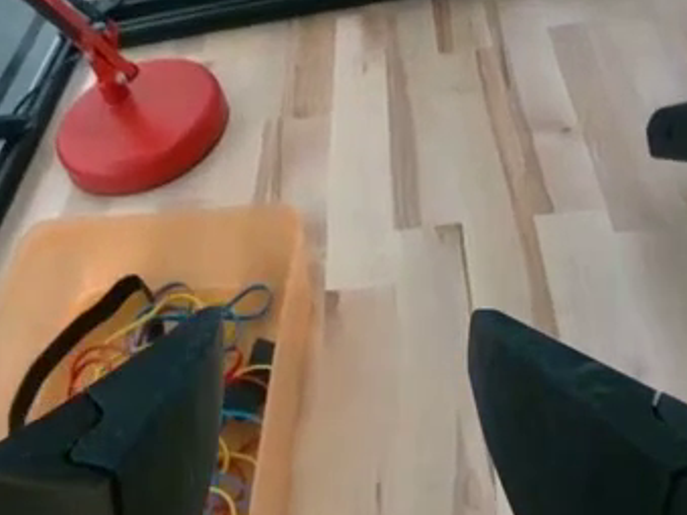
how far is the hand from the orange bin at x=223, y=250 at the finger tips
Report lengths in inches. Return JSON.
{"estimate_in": 12}
